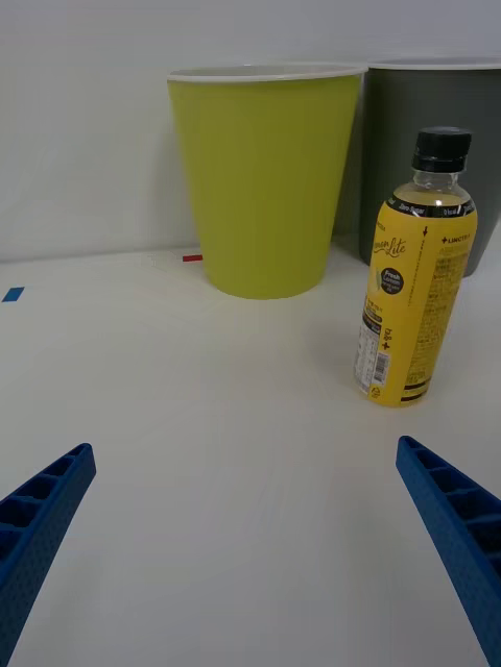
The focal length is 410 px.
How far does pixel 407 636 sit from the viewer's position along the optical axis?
0.199 metres

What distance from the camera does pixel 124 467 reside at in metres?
0.296

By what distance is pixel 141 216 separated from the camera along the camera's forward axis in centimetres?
57.8

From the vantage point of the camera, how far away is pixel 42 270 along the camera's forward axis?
57.0cm

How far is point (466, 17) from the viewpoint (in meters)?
0.497

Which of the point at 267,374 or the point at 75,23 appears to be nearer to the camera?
the point at 267,374

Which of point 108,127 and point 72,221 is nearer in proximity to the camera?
point 108,127

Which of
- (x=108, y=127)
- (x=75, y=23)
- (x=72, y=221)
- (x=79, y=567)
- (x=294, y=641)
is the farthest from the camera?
(x=72, y=221)

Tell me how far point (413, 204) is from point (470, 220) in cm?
3.6

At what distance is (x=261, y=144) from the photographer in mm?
371

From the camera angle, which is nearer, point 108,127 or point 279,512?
point 279,512

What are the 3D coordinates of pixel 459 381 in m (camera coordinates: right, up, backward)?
(0.186, -0.041, -0.361)

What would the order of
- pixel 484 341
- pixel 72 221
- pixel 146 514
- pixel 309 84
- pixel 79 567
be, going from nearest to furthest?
pixel 79 567 → pixel 146 514 → pixel 309 84 → pixel 484 341 → pixel 72 221

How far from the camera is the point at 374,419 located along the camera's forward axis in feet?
1.075

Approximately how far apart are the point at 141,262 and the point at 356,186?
13.07 inches

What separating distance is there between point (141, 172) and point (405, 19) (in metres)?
0.375

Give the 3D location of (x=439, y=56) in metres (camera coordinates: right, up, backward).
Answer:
(0.243, 0.356, -0.517)

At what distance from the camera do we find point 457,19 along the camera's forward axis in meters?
0.497

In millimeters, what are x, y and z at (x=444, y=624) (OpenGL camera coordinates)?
(97, -145, -203)

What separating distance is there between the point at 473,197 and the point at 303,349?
0.815 ft

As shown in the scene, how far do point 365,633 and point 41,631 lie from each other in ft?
0.538

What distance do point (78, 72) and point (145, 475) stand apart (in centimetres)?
46.4

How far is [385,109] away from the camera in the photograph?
0.428m
